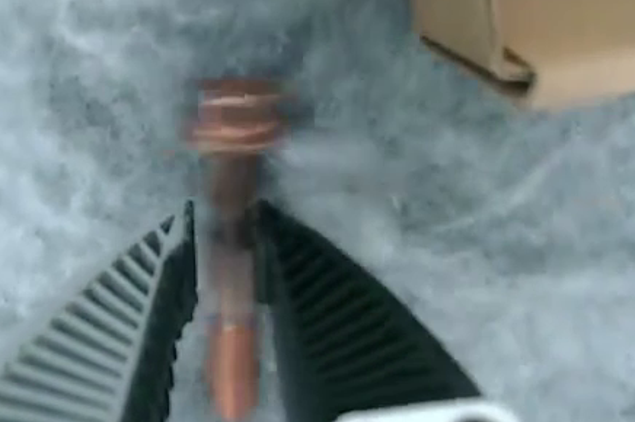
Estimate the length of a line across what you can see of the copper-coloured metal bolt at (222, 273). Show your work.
True span ≈ 6.5 cm
Edge pixels: (211, 394), (240, 78)
Apparent span = √((240 - 211)² + (394 - 78)²) = 317 px
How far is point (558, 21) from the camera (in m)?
0.105
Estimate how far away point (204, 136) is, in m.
0.117
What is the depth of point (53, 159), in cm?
12.9
